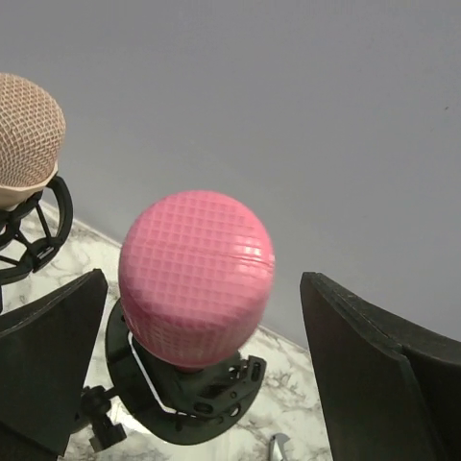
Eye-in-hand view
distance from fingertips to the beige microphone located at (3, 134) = 4in
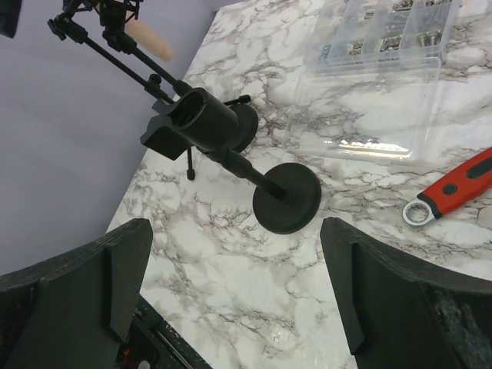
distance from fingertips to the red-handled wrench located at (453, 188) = 11in
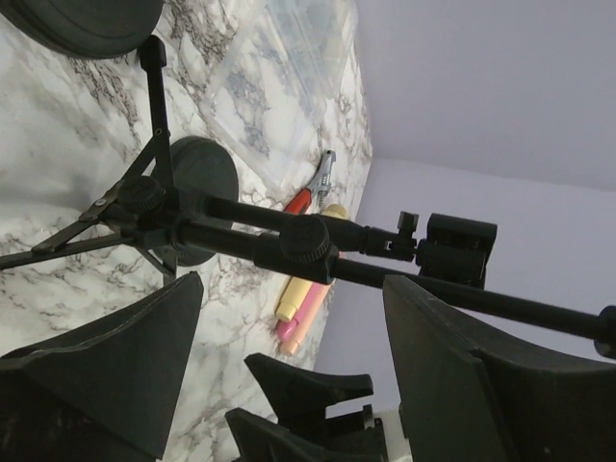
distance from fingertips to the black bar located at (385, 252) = 5in
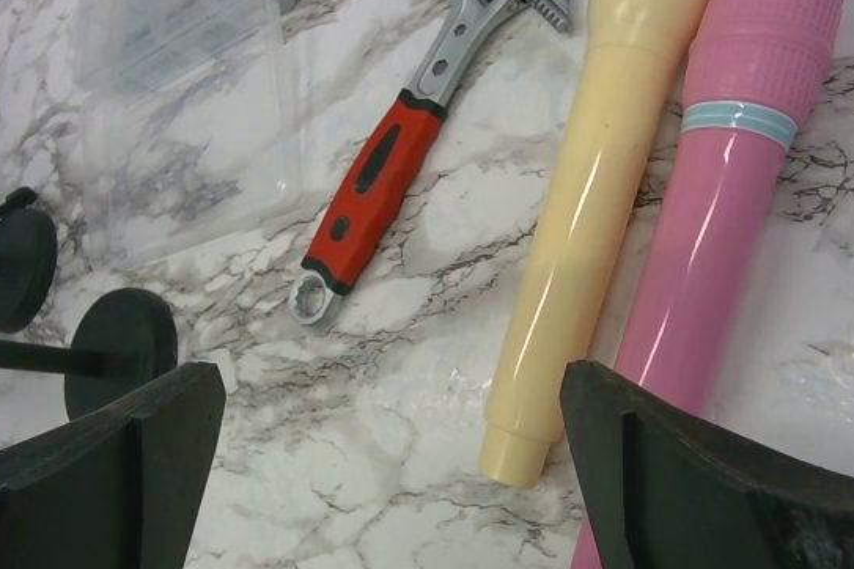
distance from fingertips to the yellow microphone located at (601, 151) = 5in
